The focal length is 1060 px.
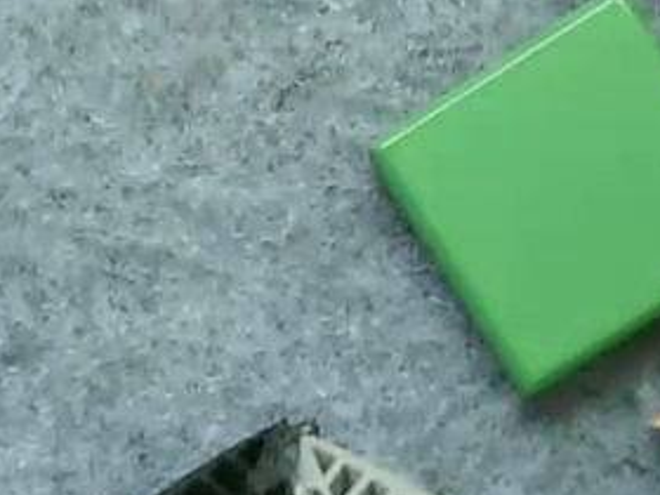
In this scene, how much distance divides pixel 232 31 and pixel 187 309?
0.118 feet

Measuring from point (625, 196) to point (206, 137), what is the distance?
0.173 ft

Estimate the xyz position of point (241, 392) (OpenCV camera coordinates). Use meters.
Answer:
(-0.011, 0.018, 0.134)

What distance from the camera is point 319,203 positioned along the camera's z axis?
0.442 ft

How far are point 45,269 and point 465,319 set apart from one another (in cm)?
5.4

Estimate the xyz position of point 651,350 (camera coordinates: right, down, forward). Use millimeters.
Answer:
(39, 12, 128)

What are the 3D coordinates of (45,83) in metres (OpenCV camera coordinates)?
(-0.037, -0.021, 0.140)

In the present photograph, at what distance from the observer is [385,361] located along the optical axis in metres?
0.132

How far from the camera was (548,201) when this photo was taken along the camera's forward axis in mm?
122

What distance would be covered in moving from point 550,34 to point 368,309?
0.039m

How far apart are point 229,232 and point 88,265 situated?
0.019 metres

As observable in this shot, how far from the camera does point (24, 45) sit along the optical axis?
141 millimetres

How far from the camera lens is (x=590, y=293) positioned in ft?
0.396

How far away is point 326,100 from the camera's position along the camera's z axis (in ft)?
0.446

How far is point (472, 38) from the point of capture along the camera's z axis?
134 mm

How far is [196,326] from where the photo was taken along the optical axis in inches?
5.32

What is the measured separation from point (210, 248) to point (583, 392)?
0.163 ft

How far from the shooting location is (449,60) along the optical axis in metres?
0.134
